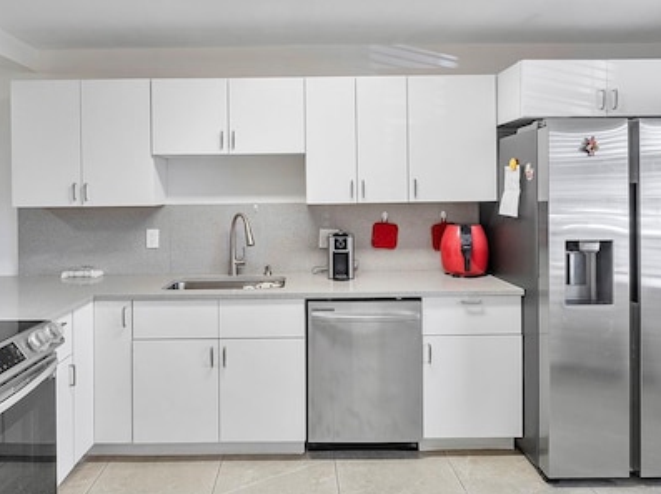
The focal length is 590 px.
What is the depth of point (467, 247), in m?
3.56
